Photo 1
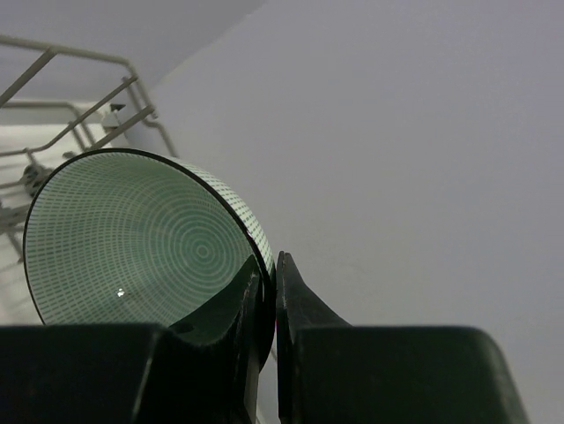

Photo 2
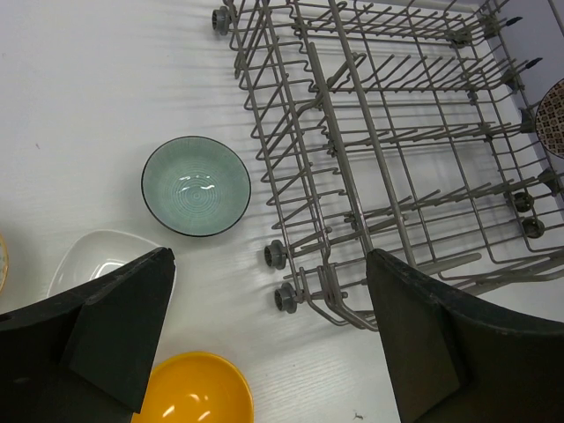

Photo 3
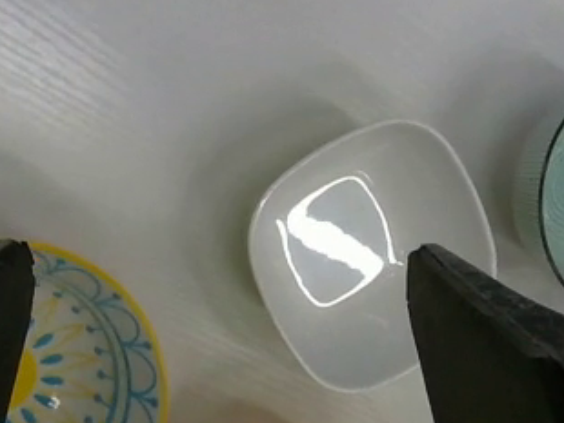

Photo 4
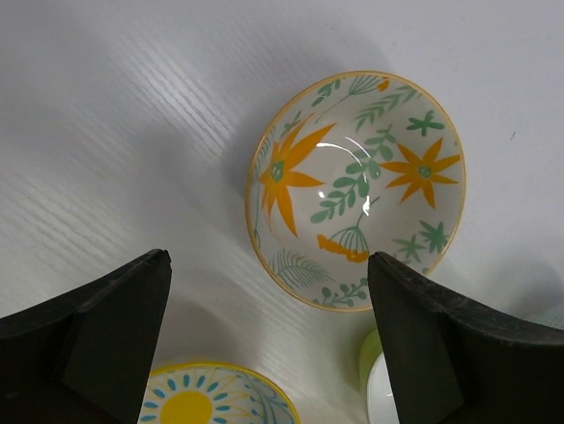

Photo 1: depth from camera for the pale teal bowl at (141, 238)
171 mm.
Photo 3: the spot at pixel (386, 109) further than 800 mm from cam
No
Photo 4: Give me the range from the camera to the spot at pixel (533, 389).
54 mm.
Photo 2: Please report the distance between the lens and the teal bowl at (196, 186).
Its depth is about 390 mm.
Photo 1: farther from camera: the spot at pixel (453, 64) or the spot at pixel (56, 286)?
The spot at pixel (453, 64) is the more distant one.
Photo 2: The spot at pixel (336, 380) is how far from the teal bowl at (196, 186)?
That's roughly 282 mm.
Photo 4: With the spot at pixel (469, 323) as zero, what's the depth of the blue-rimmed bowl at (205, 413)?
It's 157 mm deeper.
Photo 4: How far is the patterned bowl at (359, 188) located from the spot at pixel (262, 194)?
Roughly 73 mm in a straight line.
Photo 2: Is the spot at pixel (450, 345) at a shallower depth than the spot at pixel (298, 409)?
Yes
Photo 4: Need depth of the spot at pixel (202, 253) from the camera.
About 223 mm from the camera.
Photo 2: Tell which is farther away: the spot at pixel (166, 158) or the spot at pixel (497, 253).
Farther: the spot at pixel (497, 253)
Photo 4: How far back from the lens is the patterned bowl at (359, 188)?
I'd estimate 240 mm.
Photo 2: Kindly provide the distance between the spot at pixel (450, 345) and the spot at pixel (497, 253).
That's roughly 557 mm.
